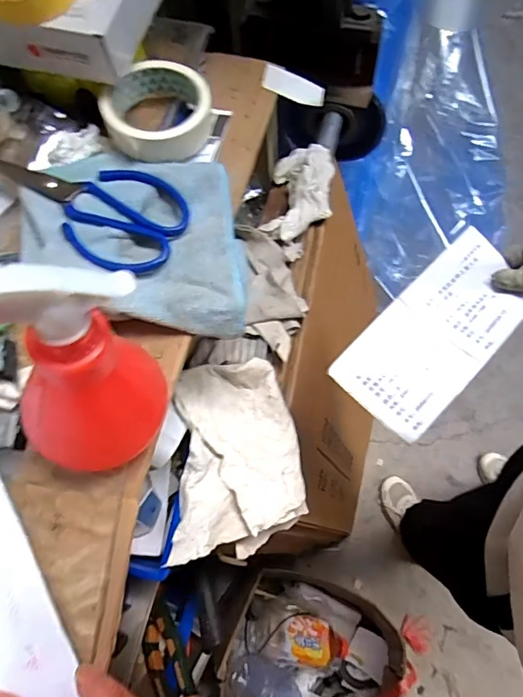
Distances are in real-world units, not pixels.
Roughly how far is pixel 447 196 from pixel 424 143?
0.232 meters

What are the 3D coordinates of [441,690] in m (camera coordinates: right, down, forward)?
(0.450, 0.837, 1.170)

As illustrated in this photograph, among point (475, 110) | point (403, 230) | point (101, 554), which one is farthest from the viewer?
point (475, 110)

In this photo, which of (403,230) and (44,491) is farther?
(403,230)

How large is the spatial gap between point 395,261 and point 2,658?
1.376 m

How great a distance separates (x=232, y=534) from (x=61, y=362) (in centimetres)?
30.8

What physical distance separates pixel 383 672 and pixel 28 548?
3.403 feet

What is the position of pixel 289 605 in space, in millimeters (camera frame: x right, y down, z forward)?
(69, 577, 1088)

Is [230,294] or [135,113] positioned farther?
[135,113]

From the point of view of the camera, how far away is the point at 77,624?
32.5 cm

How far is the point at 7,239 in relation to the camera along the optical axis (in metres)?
0.420

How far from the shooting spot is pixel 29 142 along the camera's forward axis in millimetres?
467

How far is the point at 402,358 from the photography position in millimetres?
441

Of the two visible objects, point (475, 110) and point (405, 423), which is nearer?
point (405, 423)

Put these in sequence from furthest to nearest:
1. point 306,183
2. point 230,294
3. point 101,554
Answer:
point 306,183 → point 230,294 → point 101,554

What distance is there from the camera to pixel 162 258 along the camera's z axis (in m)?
0.397

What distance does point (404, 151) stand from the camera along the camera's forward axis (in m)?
1.325

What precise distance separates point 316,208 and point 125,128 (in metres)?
0.265

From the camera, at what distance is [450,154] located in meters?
1.614

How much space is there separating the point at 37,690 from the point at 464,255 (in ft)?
1.559

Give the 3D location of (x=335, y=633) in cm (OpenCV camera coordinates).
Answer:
(17.6, 65.3, 110.4)

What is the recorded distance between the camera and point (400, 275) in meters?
1.467

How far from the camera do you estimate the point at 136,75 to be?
44.3 centimetres
